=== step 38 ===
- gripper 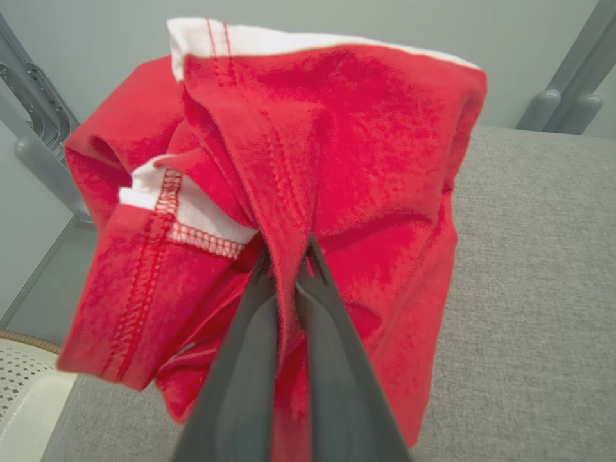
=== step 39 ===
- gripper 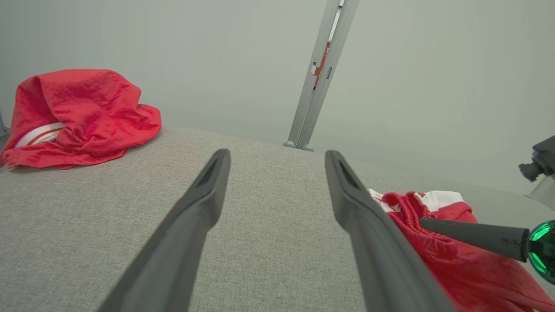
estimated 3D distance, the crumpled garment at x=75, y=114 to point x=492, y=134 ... 1.12 m
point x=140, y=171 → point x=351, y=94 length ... 0.62 m
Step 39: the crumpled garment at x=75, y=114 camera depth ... 0.29 m
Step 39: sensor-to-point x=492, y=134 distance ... 0.80 m
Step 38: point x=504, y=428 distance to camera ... 0.14 m
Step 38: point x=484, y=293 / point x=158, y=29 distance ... 0.60 m
